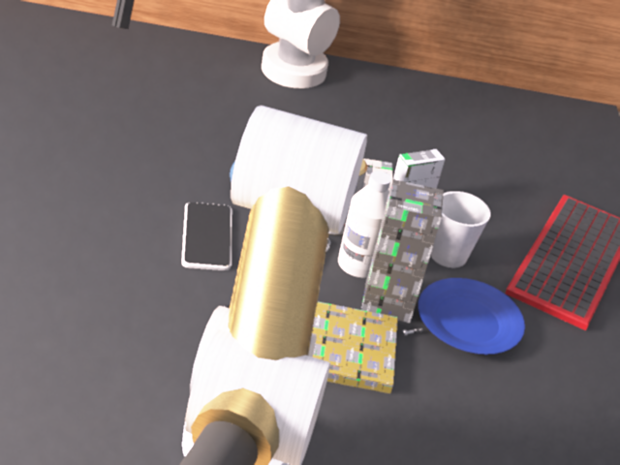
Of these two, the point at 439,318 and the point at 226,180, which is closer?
the point at 439,318

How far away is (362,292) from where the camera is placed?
60.54 inches

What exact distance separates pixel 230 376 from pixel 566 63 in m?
1.30

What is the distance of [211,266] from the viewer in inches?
59.79

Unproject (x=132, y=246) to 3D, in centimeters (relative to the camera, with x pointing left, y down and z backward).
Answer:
(26.2, 2.1, -153.6)

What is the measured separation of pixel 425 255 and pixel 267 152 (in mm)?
442

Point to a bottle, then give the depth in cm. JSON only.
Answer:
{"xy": [364, 225], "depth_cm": 150.3}

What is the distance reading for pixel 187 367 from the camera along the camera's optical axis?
53.85 inches

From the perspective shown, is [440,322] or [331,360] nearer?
[331,360]

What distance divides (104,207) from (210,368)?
0.67 meters

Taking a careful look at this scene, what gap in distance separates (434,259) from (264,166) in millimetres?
633

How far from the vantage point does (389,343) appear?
143.8cm

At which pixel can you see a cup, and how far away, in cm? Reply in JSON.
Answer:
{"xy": [457, 235], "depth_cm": 156.3}

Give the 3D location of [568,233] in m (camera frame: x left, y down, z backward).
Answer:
(-0.422, 0.002, -1.702)

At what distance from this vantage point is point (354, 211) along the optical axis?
1507mm

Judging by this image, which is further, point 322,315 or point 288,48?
point 288,48

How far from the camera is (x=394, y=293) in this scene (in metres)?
1.47

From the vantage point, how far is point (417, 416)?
4.478 ft

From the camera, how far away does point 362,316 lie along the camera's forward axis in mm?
1472
